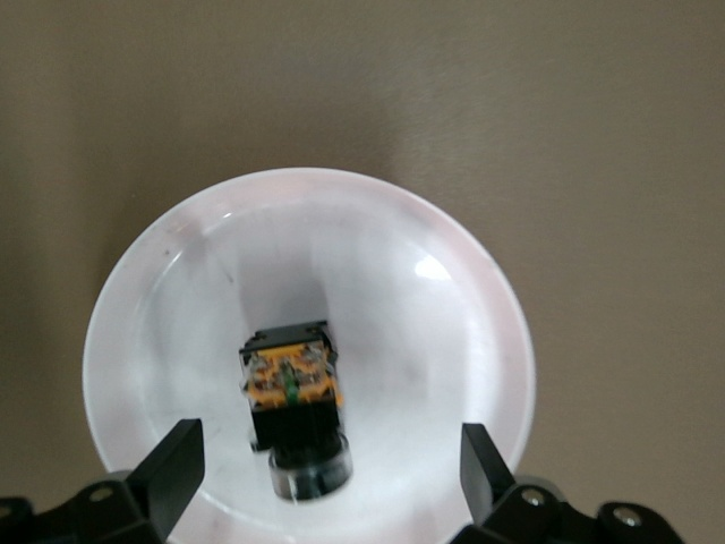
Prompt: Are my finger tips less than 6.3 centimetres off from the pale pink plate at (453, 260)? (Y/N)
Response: N.

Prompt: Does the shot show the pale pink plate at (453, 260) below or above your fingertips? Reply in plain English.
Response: In the shot, the pale pink plate at (453, 260) is above the fingertips.

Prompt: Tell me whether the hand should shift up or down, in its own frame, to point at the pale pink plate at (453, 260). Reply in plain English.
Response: It's up in the gripper's frame.

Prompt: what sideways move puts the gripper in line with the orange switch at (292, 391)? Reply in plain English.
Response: Around 1.7 centimetres left.

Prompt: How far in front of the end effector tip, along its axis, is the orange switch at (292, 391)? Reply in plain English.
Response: I'd say 0.6 centimetres.

